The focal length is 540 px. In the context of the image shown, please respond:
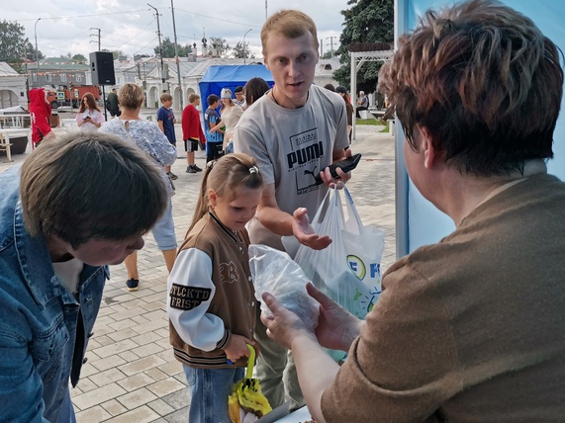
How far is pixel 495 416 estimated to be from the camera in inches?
31.8

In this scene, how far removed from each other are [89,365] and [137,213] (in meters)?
3.17

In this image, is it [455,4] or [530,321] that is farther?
[455,4]

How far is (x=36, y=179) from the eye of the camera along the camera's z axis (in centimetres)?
111

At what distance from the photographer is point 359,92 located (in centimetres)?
3467

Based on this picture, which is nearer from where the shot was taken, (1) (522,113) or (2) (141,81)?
(1) (522,113)

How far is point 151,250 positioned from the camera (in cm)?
704

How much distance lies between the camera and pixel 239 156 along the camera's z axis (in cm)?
234

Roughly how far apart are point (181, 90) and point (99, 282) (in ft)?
150

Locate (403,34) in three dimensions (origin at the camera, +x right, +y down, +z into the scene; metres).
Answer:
(0.25, -0.36, 1.10)

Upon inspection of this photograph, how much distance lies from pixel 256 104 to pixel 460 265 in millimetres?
1946

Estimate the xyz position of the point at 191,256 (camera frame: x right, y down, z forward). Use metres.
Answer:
(-0.36, 0.18, 2.15)

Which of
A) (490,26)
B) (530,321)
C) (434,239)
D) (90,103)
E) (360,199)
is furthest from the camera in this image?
(360,199)

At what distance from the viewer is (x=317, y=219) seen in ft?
8.39

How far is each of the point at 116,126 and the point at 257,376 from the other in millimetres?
3241

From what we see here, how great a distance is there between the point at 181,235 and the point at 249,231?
4925 millimetres

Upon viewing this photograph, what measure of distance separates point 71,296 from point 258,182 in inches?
43.4

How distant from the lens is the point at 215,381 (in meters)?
2.30

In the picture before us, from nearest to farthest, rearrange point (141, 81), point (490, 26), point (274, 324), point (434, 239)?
point (490, 26)
point (274, 324)
point (434, 239)
point (141, 81)

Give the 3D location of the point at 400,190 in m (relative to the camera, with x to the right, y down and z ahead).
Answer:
(0.71, -0.13, 3.27)

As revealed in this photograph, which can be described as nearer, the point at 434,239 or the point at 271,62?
the point at 271,62

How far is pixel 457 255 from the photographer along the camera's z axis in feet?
2.72

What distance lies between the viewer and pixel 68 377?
1609 millimetres
